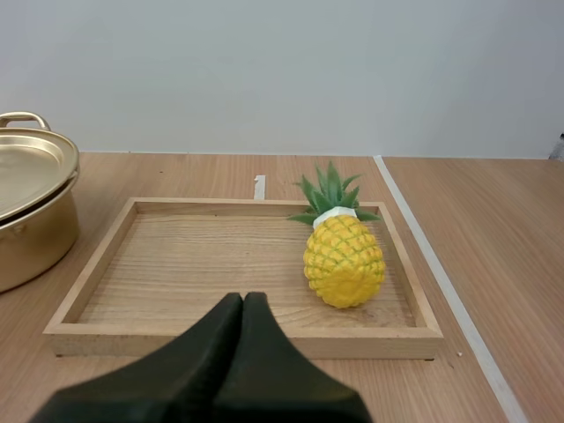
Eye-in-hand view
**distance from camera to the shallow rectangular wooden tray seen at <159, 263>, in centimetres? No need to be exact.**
29 cm.

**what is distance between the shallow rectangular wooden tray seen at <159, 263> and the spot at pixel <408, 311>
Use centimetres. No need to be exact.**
21 cm.

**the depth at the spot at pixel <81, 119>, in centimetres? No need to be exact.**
45 cm.

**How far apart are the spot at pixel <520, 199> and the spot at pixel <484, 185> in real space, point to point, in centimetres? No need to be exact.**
4 cm.

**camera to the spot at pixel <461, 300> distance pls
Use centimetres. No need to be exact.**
28 cm.

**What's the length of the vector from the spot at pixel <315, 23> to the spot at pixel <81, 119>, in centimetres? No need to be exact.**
33 cm.

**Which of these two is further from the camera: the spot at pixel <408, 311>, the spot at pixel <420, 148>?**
The spot at pixel <420, 148>.

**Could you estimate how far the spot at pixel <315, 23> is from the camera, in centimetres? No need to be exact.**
39 cm.

